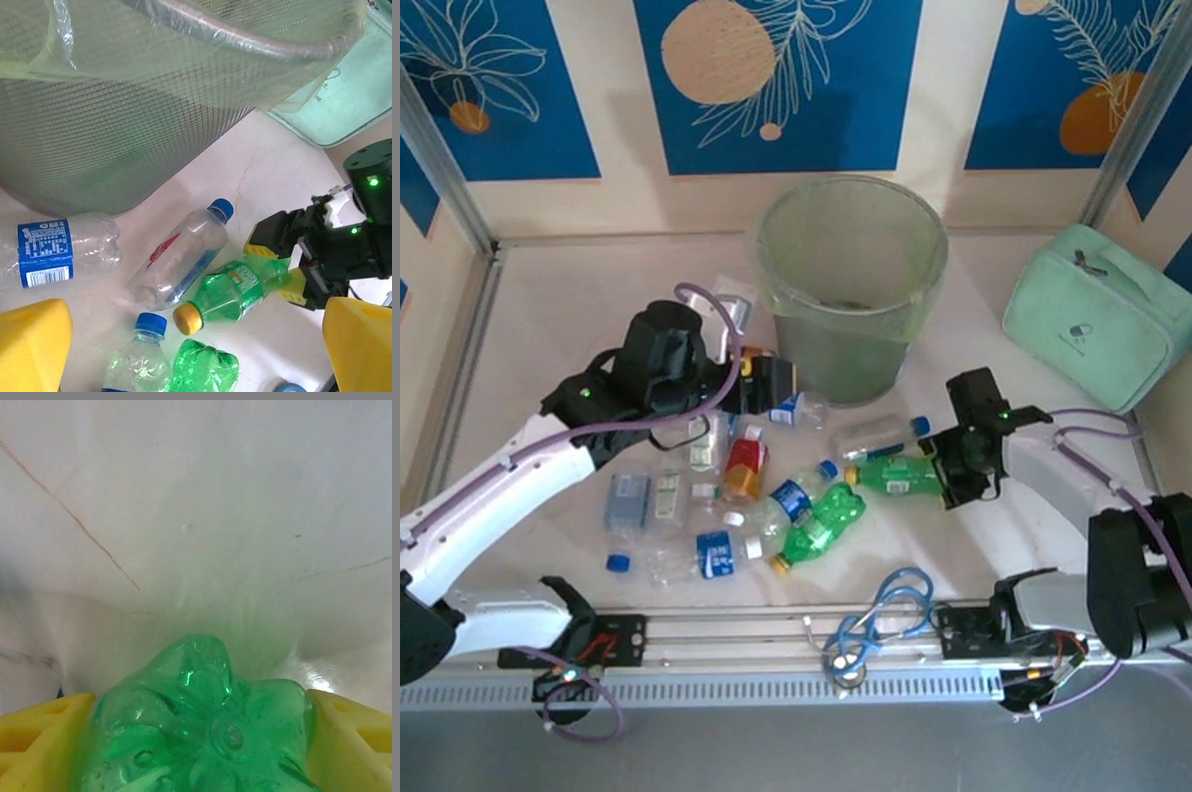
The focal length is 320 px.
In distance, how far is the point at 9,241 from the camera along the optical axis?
259mm

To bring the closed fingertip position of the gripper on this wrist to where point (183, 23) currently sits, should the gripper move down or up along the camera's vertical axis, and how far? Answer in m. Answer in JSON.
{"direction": "up", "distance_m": 0.097}

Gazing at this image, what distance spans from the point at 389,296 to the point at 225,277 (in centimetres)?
39.1

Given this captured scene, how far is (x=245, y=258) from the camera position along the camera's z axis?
15.26 inches

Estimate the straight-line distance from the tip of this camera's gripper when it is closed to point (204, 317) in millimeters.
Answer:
255

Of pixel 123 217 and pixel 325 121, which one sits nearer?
pixel 123 217

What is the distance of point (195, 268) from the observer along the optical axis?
1.132ft

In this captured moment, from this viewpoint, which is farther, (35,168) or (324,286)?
(324,286)

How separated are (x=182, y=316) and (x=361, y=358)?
0.27 metres

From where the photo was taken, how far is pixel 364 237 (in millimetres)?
301

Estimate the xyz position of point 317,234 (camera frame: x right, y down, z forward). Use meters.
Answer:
(0.128, 0.040, 0.338)

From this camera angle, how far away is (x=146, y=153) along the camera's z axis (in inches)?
8.59

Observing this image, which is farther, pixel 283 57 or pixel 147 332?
pixel 147 332

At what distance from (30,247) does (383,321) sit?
0.26 m

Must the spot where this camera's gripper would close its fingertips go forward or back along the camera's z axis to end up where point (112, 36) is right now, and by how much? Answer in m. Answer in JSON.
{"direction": "forward", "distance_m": 0.025}

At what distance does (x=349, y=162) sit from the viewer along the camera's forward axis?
0.29 metres

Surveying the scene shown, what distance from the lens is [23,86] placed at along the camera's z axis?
0.17 m

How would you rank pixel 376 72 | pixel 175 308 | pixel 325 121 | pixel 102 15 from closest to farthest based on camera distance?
pixel 102 15 < pixel 175 308 < pixel 376 72 < pixel 325 121

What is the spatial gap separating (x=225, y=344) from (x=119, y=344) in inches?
5.05

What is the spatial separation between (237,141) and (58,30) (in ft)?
1.42

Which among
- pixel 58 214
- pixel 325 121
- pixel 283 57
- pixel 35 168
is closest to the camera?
pixel 283 57

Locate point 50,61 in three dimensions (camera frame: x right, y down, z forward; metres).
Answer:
(-0.061, -0.056, 0.132)

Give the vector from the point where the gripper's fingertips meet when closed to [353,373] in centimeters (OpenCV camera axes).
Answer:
(3.9, 0.9, -1.5)

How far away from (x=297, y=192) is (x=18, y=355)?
0.54m

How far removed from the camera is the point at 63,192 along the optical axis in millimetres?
276

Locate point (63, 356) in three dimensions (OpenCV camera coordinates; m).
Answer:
(-0.038, 0.046, 0.090)

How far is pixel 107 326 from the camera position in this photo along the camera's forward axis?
1.048 feet
